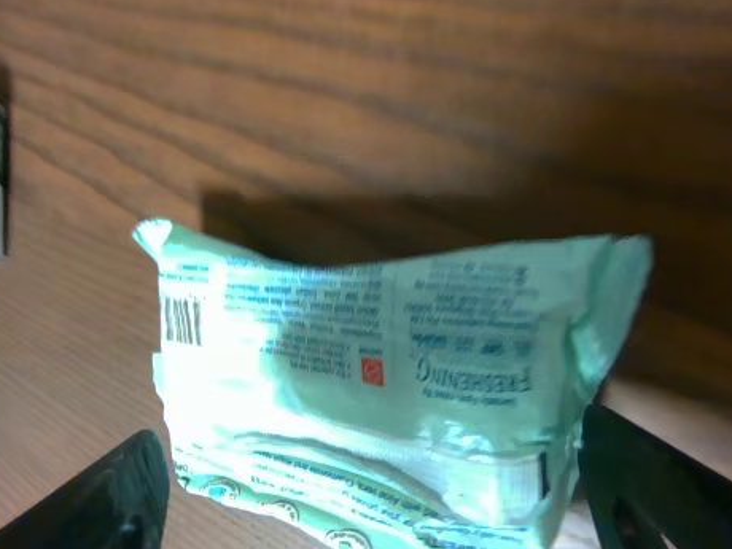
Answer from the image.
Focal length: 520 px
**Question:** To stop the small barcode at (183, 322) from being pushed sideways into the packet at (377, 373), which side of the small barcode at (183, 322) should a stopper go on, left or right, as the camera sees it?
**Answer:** right

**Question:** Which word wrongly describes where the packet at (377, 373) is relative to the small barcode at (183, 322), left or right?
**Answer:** left

